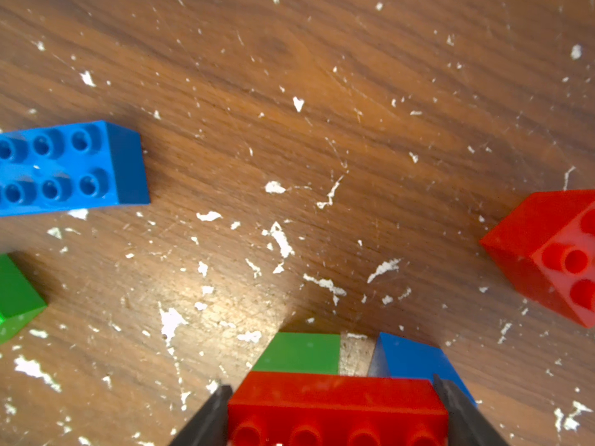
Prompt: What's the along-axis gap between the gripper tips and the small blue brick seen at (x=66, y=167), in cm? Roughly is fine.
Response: The small blue brick seen at (x=66, y=167) is 5 cm ahead.

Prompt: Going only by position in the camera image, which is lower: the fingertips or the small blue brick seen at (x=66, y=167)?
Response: The fingertips are lower in the camera image.

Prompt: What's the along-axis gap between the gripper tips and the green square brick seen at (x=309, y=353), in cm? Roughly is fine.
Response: The green square brick seen at (x=309, y=353) is 2 cm ahead.

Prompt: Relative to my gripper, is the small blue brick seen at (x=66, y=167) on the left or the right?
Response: Left, judging by the image.

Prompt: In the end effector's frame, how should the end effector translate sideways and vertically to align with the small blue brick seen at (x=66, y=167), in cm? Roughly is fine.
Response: The in-plane displacement from the gripper axis to the small blue brick seen at (x=66, y=167) amounts to 11 cm left and 6 cm up.

